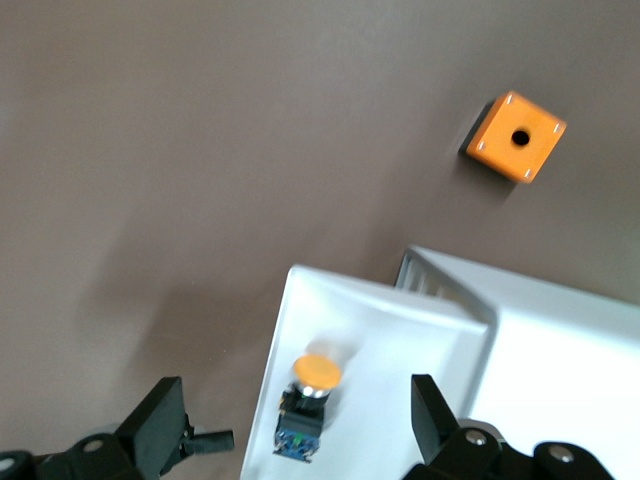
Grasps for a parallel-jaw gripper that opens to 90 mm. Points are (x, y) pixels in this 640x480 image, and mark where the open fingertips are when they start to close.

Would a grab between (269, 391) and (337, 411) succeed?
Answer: Yes

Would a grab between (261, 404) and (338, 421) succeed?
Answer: Yes

